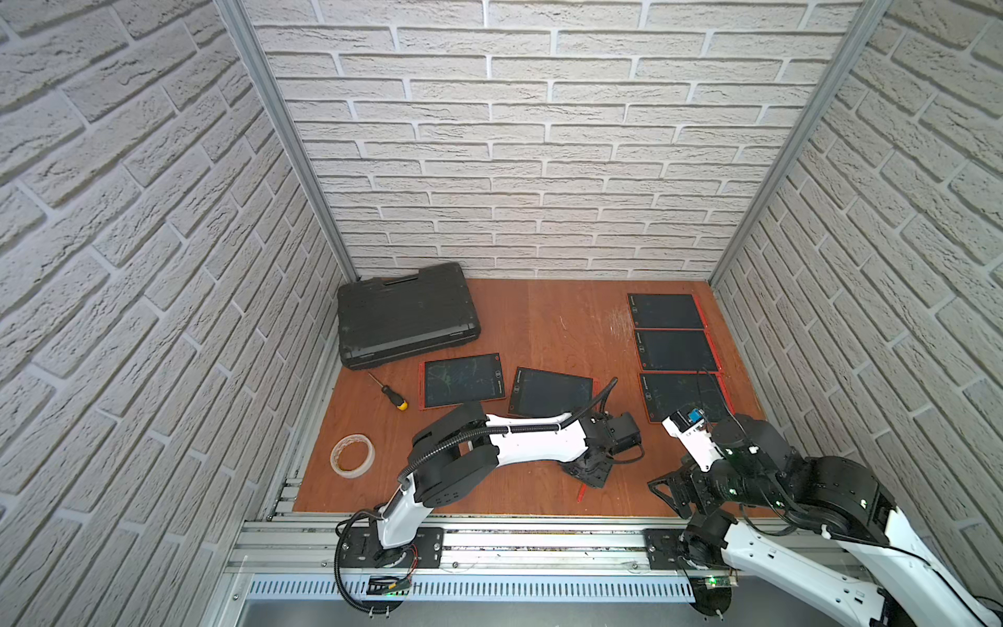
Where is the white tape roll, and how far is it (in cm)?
(345, 440), 87.9 cm
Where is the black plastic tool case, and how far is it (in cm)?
(431, 308), 108.0 cm
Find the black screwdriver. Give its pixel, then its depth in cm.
(401, 405), 93.3 cm
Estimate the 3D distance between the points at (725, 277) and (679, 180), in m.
0.403
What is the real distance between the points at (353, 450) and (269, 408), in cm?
20.8
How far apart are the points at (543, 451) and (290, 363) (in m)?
0.708
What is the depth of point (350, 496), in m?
0.823
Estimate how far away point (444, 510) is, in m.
0.803
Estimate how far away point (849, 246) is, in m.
0.763
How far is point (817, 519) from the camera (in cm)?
41.6
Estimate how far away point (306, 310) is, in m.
1.004
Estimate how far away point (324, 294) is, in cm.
109.7
